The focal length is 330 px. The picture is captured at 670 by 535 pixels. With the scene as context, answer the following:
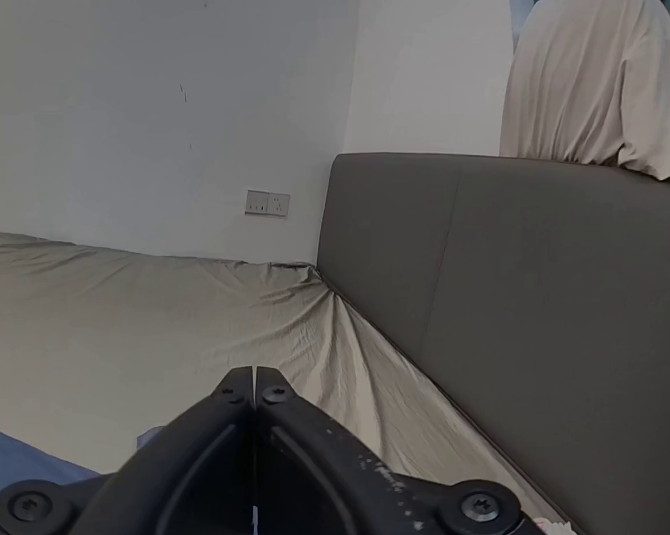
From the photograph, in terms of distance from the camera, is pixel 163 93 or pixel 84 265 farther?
pixel 163 93

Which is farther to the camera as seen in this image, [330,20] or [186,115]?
[330,20]

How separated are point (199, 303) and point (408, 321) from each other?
0.56 m

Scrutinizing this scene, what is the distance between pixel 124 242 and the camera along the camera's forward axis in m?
1.08

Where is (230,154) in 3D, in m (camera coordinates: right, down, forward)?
(-0.390, -0.432, 1.147)

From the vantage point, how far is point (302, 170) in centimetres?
127.9

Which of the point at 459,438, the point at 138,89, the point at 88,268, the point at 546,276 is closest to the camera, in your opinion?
the point at 546,276

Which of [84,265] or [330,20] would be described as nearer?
[84,265]

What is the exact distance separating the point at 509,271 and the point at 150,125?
3.959 feet

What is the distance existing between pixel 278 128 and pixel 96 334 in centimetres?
98.9

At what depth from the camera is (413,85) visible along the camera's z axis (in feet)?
2.92

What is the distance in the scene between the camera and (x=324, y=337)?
0.84 metres

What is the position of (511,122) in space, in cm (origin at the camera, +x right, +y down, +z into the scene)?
(39.7, -29.0, 60.1)

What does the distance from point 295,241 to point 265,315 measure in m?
0.54

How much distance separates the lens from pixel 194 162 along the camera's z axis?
3.611 feet

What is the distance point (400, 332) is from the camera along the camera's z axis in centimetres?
81.4

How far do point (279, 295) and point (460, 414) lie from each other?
0.66 m

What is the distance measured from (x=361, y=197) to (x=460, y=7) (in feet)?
2.18

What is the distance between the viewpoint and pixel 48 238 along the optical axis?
0.94m

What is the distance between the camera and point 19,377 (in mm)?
356

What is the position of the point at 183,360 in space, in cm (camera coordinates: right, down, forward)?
(-29.6, 19.7, 59.4)

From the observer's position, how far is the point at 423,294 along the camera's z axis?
2.466ft

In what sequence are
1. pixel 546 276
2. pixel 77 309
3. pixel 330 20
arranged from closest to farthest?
pixel 546 276 < pixel 77 309 < pixel 330 20
